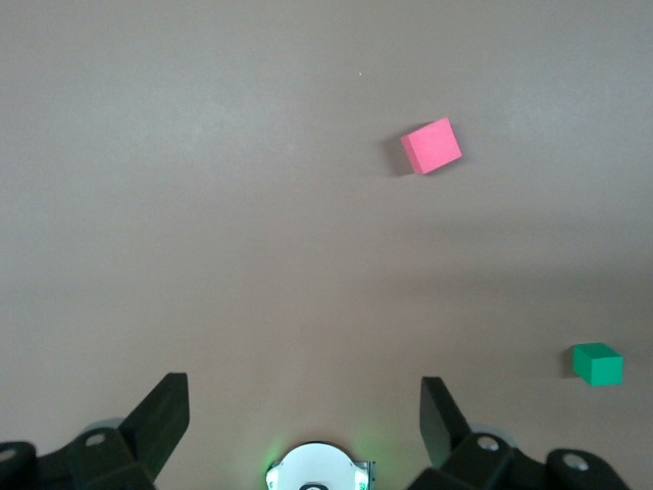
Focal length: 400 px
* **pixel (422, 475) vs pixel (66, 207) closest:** pixel (422, 475)
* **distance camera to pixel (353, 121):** 60 cm
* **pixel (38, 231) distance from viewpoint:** 64 cm
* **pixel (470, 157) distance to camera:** 61 cm
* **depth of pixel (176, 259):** 65 cm
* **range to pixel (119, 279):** 66 cm
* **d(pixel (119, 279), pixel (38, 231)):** 15 cm
